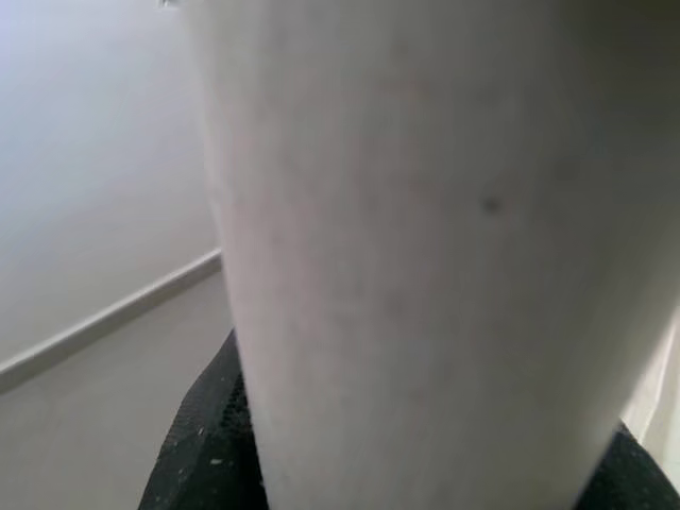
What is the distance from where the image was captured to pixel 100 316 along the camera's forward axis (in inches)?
40.88

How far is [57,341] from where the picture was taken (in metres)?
0.97

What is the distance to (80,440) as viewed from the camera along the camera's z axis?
84.8 cm

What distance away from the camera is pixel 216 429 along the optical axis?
62 mm

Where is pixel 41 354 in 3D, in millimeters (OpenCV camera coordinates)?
(-681, 232, 954)

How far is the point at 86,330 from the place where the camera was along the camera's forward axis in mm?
1019

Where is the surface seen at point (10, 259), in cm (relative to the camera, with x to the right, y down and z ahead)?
(-66.8, 1.7, 84.6)

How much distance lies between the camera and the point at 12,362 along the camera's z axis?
3.011 ft

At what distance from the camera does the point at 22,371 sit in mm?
935

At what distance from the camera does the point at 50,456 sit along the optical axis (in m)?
0.83

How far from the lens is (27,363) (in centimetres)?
93.7

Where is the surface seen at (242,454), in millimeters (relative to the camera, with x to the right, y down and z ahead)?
(-14, 28, 59)
